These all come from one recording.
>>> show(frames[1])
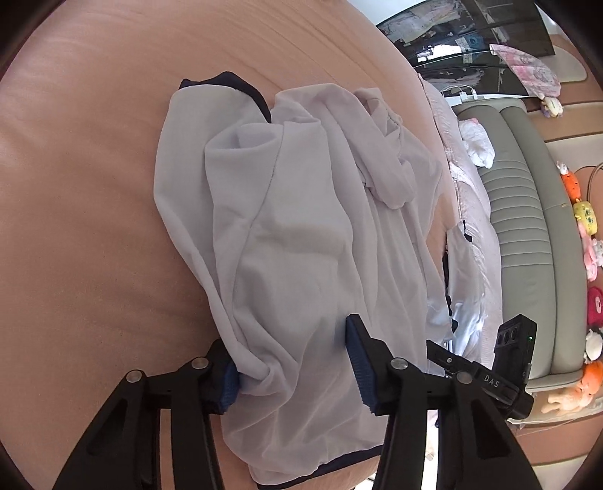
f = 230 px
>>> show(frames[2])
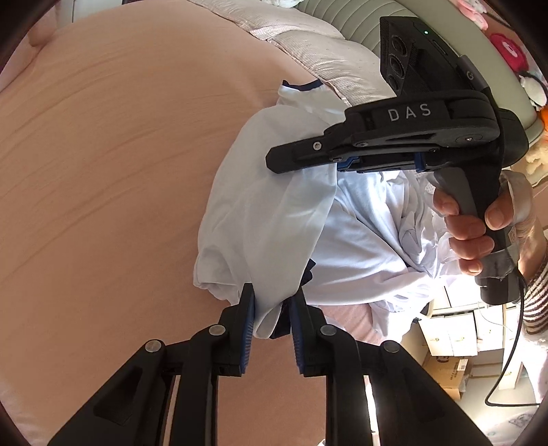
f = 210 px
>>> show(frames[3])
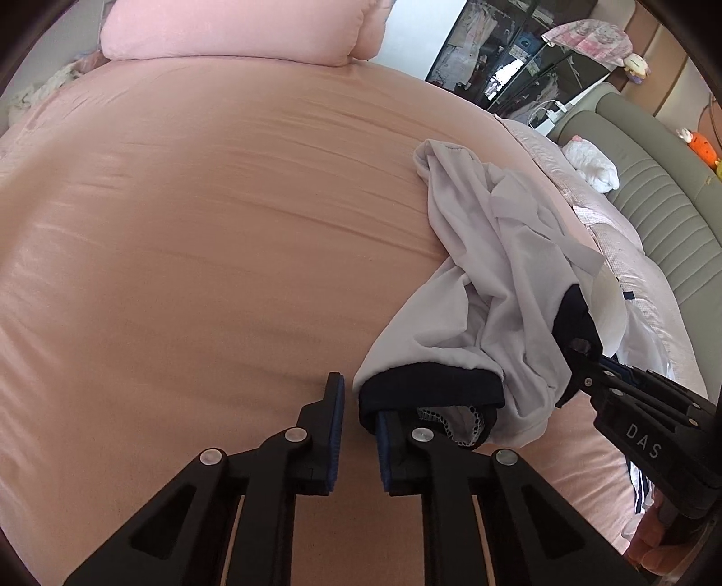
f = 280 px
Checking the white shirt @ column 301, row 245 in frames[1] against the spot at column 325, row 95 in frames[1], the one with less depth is the white shirt @ column 301, row 245 in frames[1].
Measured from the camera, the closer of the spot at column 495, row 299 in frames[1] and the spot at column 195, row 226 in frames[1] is the spot at column 195, row 226 in frames[1].
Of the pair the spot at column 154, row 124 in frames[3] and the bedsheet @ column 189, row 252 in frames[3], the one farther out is the spot at column 154, row 124 in frames[3].
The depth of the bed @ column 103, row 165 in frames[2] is 177 mm.
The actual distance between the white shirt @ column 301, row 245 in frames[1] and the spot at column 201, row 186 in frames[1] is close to 54 mm.
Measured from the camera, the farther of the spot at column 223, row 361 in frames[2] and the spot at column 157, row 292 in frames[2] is the spot at column 157, row 292 in frames[2].
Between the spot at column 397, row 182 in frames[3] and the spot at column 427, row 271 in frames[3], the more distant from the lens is the spot at column 397, row 182 in frames[3].
